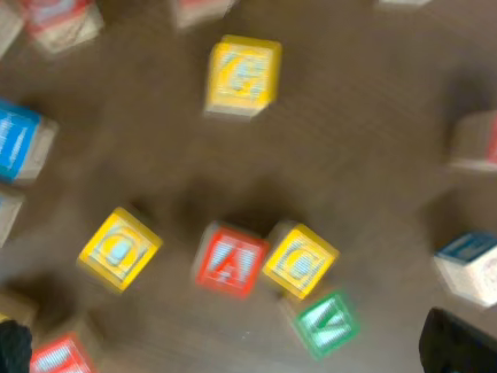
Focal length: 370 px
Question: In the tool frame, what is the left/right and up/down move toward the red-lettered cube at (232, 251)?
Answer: It's 0.011 metres right and 0.037 metres down.

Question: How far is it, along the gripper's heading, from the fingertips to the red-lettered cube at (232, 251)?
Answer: About 0.099 metres along the axis.

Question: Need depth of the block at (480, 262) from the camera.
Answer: Close to 0.214 metres.

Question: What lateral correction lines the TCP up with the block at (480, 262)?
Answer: 0.155 metres right, roughly.

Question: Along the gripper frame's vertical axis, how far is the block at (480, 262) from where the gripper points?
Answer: The gripper should go 0.051 metres down.

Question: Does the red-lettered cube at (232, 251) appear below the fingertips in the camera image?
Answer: No.

